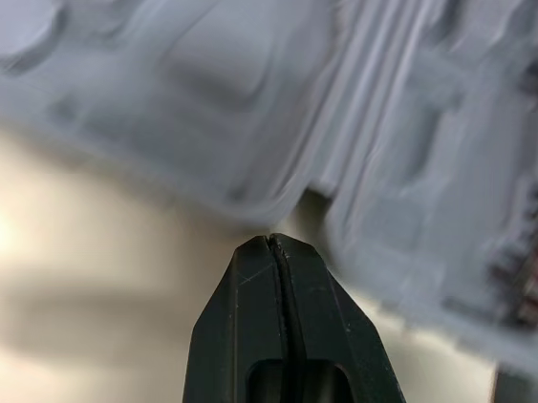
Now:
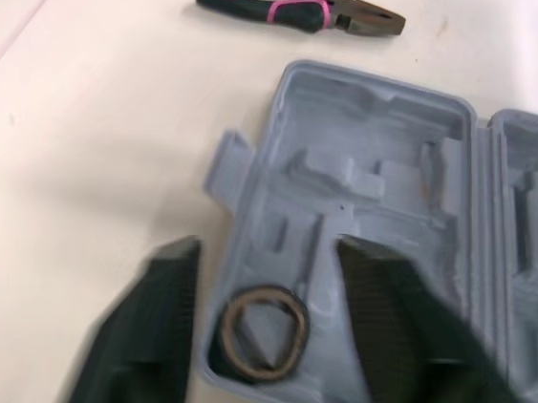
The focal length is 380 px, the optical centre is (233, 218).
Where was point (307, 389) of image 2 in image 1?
[30, 95]
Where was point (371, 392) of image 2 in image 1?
on the gripper
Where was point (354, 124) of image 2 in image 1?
out of view
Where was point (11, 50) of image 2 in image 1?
out of view
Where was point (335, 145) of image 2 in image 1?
out of view
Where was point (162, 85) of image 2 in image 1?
out of view
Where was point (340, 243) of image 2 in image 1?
on the gripper
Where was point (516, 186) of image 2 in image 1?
out of view
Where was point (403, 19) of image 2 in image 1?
out of view
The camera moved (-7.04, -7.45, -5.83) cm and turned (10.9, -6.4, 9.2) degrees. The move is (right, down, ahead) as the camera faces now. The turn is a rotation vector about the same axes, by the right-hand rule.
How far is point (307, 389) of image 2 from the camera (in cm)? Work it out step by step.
Match in image 1: (30, 95)
Lens distortion: small
Corrected for the turn = (30, 95) rotated by (-10.9, 6.4, -9.2) degrees = (77, 203)
Parallax in x = 77 - 307 = -230 px
Pixels from centre = 77 - 233 = -156 px
Depth = (focal length * move right - pixels from centre * move ahead) / parallax = (380 * (-7.04) - (-156) * (-5.83)) / (-230) = (-2675.2 - 909.48) / (-230) = -3584.68 / (-230) = 15.6 cm
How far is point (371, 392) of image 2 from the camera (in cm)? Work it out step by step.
Match in image 1: it moves with the camera, so can't triangulate
Depth by eye: about 7.6 cm
